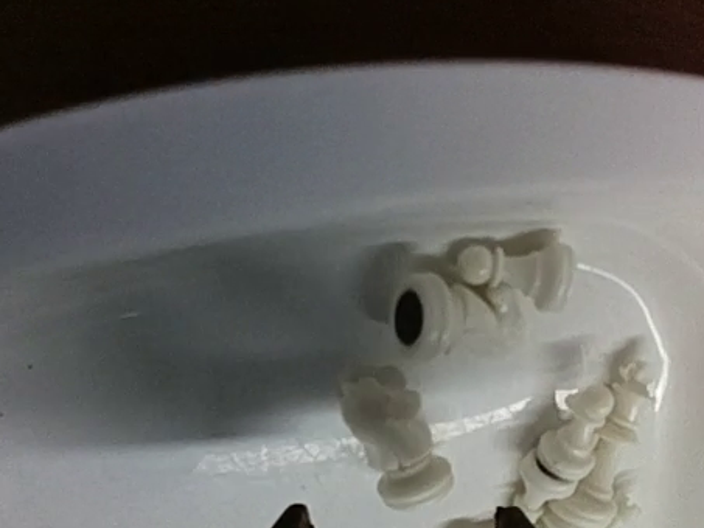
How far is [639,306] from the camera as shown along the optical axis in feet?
0.387

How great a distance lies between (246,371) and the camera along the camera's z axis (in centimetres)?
11.0

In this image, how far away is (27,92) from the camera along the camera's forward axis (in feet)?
0.306

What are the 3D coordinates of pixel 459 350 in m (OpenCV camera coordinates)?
(0.024, 0.019, 0.114)

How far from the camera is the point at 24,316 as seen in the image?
0.099 metres

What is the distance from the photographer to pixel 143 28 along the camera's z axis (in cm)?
9.4

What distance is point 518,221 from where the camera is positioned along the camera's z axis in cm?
10.4

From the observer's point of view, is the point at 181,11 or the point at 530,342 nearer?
the point at 181,11

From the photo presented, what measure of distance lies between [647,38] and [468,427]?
0.108 meters

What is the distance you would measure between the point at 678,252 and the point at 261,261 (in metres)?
0.094

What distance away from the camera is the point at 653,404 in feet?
0.415

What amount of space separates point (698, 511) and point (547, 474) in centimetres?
6.7

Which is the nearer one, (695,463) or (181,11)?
(181,11)

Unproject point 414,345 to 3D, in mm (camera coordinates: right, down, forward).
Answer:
(13, 17, 106)

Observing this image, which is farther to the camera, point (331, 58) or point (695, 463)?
point (695, 463)

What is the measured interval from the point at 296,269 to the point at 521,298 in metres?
0.049

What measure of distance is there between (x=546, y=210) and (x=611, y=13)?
5.5 cm

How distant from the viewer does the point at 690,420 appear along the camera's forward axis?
0.125 meters

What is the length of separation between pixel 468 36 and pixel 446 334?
0.064 meters

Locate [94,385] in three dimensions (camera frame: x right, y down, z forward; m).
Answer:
(-0.058, 0.027, 0.106)

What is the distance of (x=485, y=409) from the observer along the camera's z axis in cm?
12.0
